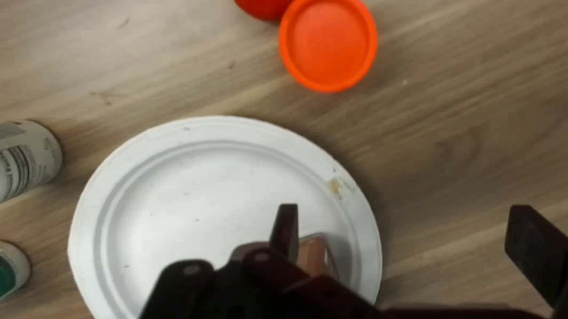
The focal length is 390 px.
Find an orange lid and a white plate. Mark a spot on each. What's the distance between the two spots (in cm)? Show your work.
Orange lid: pixel (327, 33), depth ≈ 20.2 cm
White plate: pixel (187, 190), depth ≈ 27.8 cm
Gap across the image ≈ 13.2 cm
Depth gap = 27.8 − 20.2 = 7.6 cm
Straight-line distance = √(gap across the image² + depth gap²) = √(13.2² + 7.6²) = 15.2 cm
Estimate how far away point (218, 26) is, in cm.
25.0
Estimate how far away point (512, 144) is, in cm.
27.2
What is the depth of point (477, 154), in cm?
27.4
